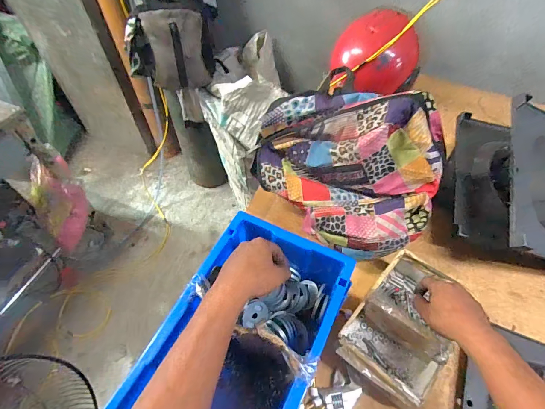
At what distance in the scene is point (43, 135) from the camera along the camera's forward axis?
1.73 meters

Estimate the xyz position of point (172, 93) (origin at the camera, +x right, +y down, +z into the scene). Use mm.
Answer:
(-398, -441, 1292)

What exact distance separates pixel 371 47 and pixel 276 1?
1.579 ft

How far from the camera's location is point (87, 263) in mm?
1496

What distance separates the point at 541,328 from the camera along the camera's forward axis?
56.3 centimetres

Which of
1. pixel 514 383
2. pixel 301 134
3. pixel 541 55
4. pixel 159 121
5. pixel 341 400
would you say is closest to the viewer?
pixel 514 383

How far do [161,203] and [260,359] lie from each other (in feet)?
4.59

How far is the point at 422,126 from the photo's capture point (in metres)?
0.51

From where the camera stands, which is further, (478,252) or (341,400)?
(478,252)

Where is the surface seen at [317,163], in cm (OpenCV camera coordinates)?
(8.5, -7.5, 58.0)

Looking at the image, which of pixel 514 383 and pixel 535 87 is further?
pixel 535 87

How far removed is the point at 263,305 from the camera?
51.7cm

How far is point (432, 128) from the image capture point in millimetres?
538

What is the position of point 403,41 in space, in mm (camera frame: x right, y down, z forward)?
(336, -414, 800)

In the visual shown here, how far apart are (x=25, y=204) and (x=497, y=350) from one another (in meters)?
1.62

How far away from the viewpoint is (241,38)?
3.882 ft

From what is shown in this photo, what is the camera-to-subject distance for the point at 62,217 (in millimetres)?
1299

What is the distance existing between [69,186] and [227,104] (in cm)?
66.3

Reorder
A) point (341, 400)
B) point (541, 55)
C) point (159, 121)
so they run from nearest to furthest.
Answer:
point (341, 400) < point (541, 55) < point (159, 121)

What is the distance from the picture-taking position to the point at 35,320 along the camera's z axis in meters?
1.30

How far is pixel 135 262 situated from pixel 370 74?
1.35m

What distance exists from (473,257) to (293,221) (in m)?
0.38
